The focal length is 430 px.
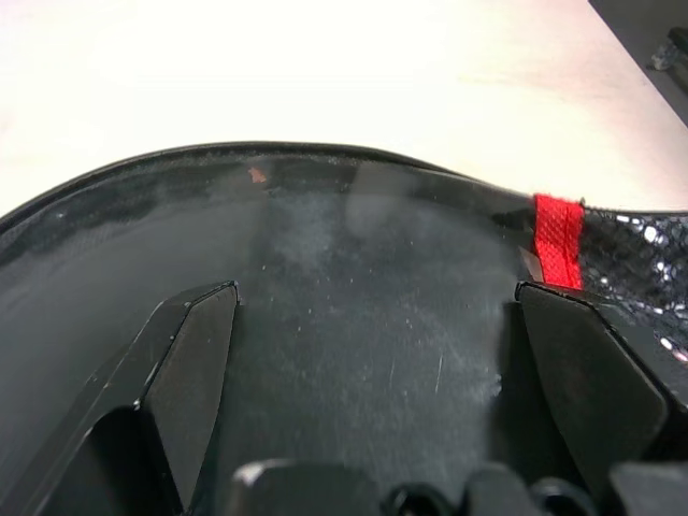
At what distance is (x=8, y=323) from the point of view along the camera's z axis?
10.2 centimetres

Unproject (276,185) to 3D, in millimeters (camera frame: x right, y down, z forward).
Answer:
(-21, -23, 131)

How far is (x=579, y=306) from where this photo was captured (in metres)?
0.078

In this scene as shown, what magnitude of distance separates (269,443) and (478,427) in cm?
4.5

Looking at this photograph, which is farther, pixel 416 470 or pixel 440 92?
pixel 440 92

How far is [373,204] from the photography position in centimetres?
12.7

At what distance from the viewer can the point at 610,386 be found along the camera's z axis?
0.223 feet

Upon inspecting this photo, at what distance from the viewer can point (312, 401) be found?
3.67 inches

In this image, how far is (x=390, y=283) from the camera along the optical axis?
0.364 ft

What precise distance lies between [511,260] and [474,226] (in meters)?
0.014

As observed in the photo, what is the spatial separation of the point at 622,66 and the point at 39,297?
0.858 feet

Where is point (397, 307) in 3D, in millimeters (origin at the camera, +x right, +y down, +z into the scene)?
(13, 12, 107)

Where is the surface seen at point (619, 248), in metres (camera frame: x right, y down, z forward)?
(0.071, -0.003, 0.108)

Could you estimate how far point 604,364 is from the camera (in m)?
0.069

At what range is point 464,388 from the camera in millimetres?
95

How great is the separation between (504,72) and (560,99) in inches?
1.22

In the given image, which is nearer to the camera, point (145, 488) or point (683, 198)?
point (145, 488)

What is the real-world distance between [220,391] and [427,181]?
0.273ft

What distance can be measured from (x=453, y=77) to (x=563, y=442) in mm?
171

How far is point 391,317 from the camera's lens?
105 millimetres

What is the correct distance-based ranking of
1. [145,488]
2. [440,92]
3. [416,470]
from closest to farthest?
[145,488]
[416,470]
[440,92]

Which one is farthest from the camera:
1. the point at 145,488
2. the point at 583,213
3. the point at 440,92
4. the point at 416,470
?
the point at 440,92

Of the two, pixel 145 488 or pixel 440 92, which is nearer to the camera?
pixel 145 488
